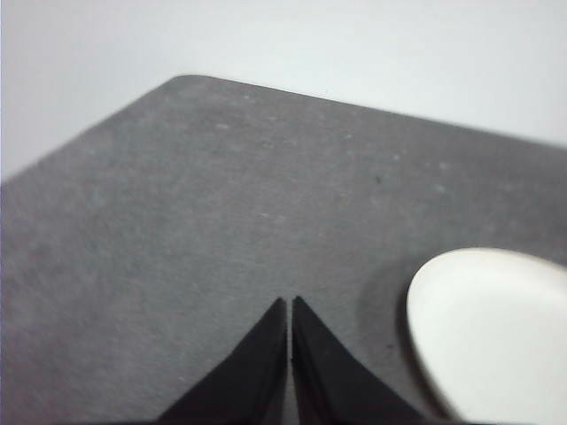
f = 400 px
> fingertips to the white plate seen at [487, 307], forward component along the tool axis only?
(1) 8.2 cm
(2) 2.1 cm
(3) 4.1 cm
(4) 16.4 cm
(4)
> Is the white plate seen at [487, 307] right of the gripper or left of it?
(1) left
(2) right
(2)
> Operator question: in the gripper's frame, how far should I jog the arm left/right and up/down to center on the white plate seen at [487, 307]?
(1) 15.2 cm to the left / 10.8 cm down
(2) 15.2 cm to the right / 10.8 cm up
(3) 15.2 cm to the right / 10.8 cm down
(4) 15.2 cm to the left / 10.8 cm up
(3)
